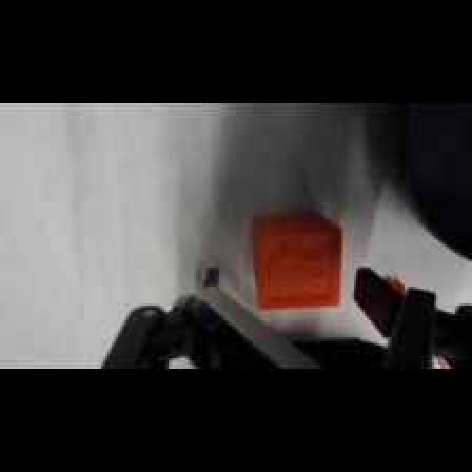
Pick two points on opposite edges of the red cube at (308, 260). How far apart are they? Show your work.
True size: about 5.6 cm
Edge pixels: (253, 260), (340, 260)
Size in pixels = 340 - 253 = 87 px
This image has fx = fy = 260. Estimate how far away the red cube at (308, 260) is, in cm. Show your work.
Depth = focal length * true size / size in pixels = 260 * 5.6 / 87 = 16.7 cm
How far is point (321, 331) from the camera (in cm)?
23.2
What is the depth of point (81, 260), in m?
0.220
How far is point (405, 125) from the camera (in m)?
0.130
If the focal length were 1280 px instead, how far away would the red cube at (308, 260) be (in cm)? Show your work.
Depth = focal length * true size / size in pixels = 1280 * 5.6 / 87 = 82.4 cm
